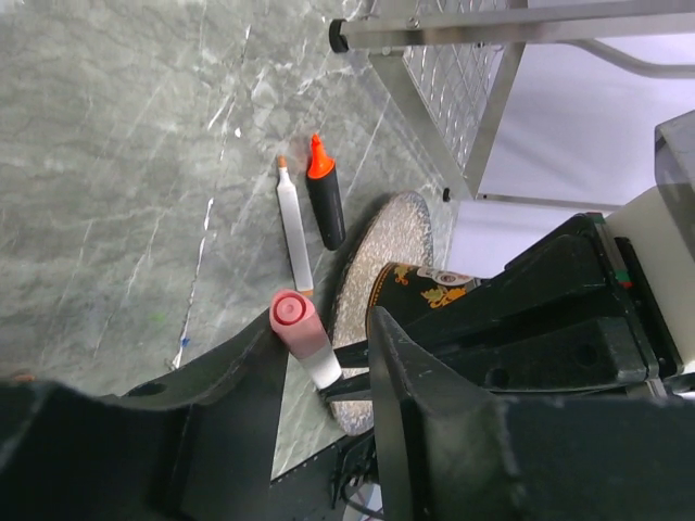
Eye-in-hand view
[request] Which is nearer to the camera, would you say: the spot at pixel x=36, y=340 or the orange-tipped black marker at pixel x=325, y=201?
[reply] The spot at pixel x=36, y=340
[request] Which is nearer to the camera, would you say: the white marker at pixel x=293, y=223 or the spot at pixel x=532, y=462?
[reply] The spot at pixel x=532, y=462
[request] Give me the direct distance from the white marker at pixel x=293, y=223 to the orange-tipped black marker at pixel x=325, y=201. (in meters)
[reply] 0.039m
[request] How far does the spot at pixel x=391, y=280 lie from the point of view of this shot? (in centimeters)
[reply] 44.8cm
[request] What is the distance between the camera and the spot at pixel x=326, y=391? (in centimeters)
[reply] 19.2cm
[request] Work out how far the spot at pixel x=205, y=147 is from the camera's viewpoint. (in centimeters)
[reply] 23.0cm
